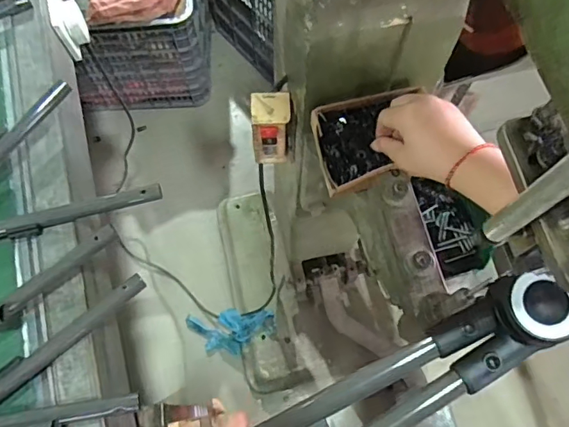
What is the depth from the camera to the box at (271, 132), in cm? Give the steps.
Opposite edges: (270, 92), (273, 163)
Actual size across the line of sight ≈ 9.5 cm
Apparent size = √((273 − 270)² + (163 − 92)²) = 71 px
Focal length ≈ 480 px
Depth = focal length × actual size ÷ apparent size = 480 × 9.5 ÷ 71 = 64.2 cm
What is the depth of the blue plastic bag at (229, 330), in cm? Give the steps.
Opposite edges: (186, 326), (274, 326)
Actual size across the line of sight ≈ 23.7 cm
Apparent size = 274 − 186 = 88 px
Depth = focal length × actual size ÷ apparent size = 480 × 23.7 ÷ 88 = 129.3 cm
